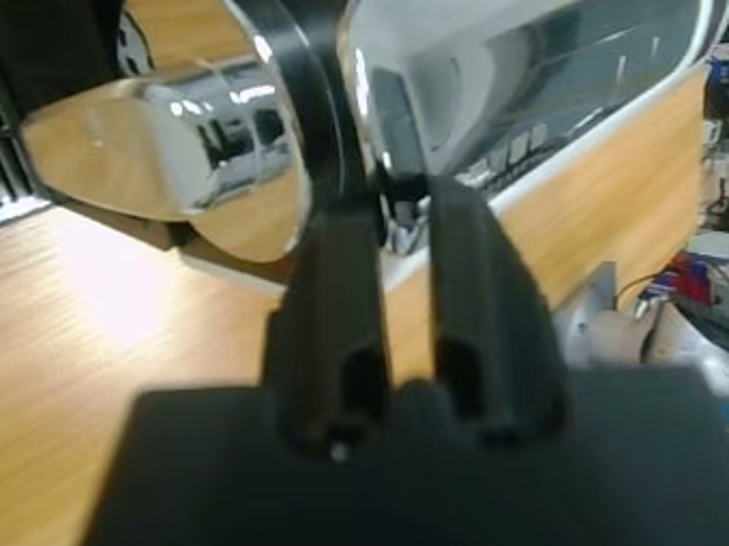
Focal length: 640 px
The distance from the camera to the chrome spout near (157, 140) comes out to 12 cm.
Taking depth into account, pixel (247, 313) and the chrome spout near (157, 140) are 26 cm apart.
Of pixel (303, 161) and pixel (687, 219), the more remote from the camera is pixel (687, 219).
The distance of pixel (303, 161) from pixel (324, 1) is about 3 cm.
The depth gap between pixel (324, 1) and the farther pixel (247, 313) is 25 cm.
